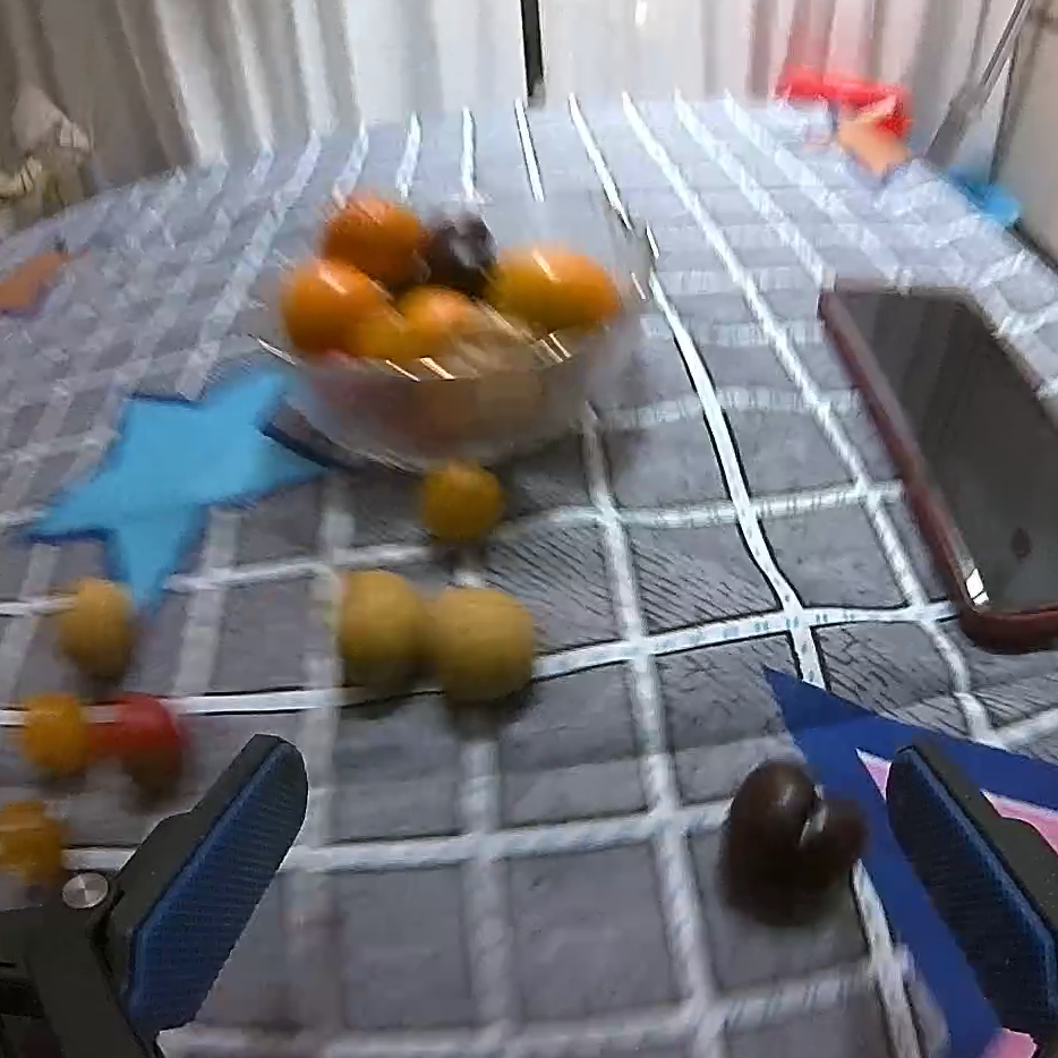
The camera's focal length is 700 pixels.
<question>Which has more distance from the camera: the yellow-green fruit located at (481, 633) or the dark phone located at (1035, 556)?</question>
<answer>The dark phone.</answer>
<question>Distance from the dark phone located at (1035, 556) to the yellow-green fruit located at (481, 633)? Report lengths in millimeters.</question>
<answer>Just about 153 millimeters.</answer>
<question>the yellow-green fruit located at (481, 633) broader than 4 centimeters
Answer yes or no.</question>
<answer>no</answer>
